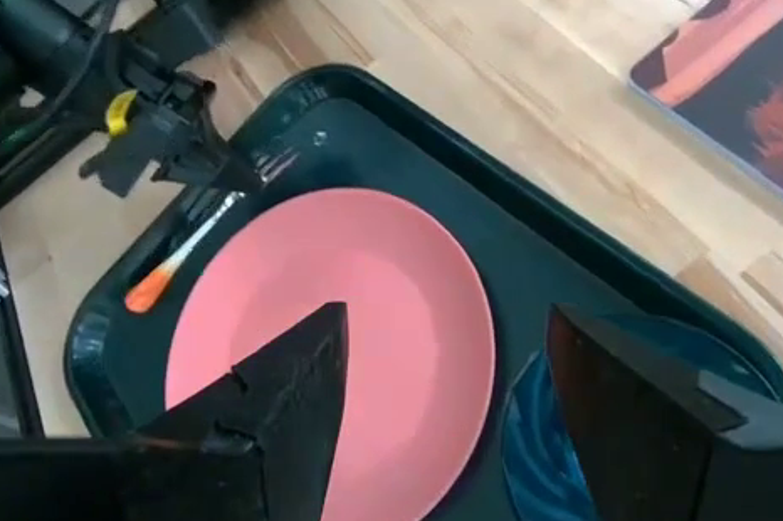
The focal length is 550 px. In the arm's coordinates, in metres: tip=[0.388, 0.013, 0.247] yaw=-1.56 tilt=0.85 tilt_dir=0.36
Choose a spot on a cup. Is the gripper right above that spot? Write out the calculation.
Cup: at (536, 429)
Going straight down, the gripper lands at: (575, 424)
Offset right in the image ≈ -0.023 m
Offset up in the image ≈ -0.002 m
Image right, in the arm's axes = (cos(yaw), sin(yaw)) = (cos(-1.56), sin(-1.56)) = (0.011, -1.000)
Image up, in the arm's axes = (-sin(yaw), cos(yaw)) = (1.000, 0.011)
Move = offset right × image right + offset up × image up = -0.023 × (0.011, -1.000) + (-0.002) × (1.000, 0.011) = (-0.002, 0.023) m
New position = tip + move = (0.388, 0.013) + (-0.002, 0.023) = (0.386, 0.036) m
Distance to move = √((-0.002)² + 0.023²) = 0.023 m
Lined up (within 0.02 m)? 0.023 ≥ 0.02, so no
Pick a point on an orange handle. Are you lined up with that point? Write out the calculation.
Orange handle: at (157, 279)
Going straight down, the gripper lands at: (575, 424)
Offset right in the image ≈ -0.321 m
Offset up in the image ≈ 0.122 m
Image right, in the arm's axes = (cos(yaw), sin(yaw)) = (cos(-1.56), sin(-1.56)) = (0.011, -1.000)
Image up, in the arm's axes = (-sin(yaw), cos(yaw)) = (1.000, 0.011)
Move = offset right × image right + offset up × image up = -0.321 × (0.011, -1.000) + 0.122 × (1.000, 0.011) = (0.118, 0.322) m
New position = tip + move = (0.388, 0.013) + (0.118, 0.322) = (0.506, 0.335) m
Distance to move = √(0.118² + 0.322²) = 0.343 m
Lined up (within 0.02 m)? 0.343 ≥ 0.02, so no
